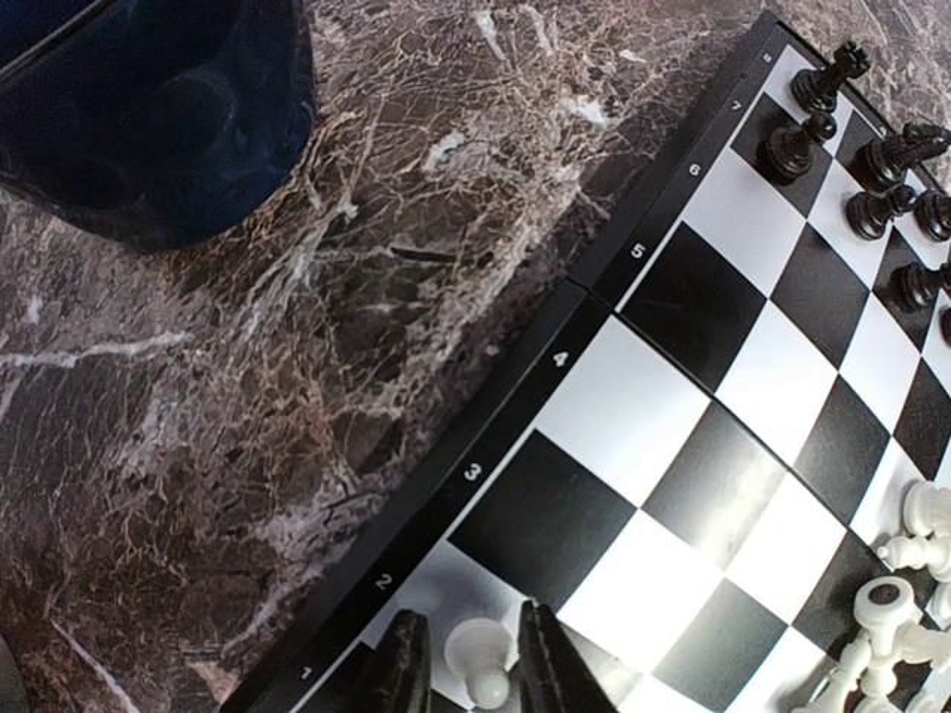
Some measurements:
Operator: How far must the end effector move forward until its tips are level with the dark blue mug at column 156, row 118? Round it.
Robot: Approx. 2 cm.
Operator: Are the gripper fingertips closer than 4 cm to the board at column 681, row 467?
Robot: no
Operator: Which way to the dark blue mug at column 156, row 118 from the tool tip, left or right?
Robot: Left, judging by the image.
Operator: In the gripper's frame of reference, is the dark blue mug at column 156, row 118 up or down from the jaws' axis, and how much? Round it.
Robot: Go 10 cm up.
